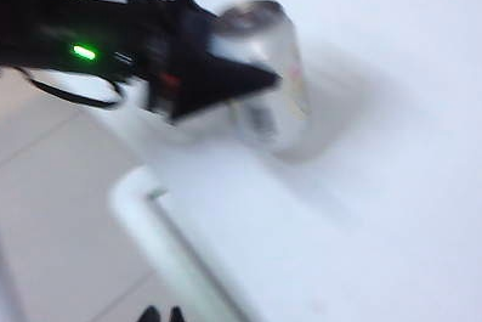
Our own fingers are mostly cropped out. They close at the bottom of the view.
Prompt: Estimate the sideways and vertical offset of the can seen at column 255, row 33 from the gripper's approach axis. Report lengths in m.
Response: right: 0.033 m; down: 0.083 m

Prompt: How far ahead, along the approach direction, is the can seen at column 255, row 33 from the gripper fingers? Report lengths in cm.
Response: 29.6 cm

